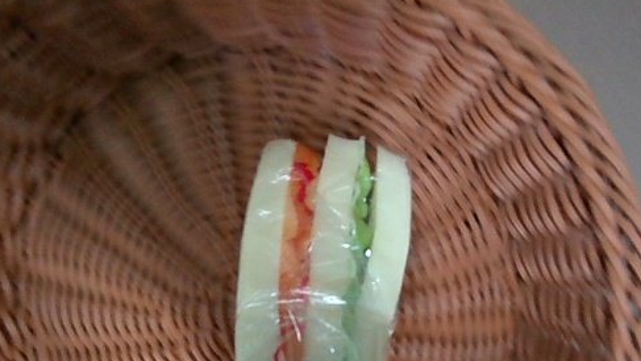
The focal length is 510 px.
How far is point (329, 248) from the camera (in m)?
0.147
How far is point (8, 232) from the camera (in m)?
0.209
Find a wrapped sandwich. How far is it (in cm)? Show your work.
Pixel: (331, 274)
Endpoints: (235, 334), (384, 359)
Size in pixels = sqrt((384 - 235)**2 + (359 - 334)**2) = 151 px
Real size ~ 4.1 cm
Distance from the camera = focal length * real size / size in pixels = 510 * 4.1 / 151 = 13.8 cm
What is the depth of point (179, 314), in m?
0.217
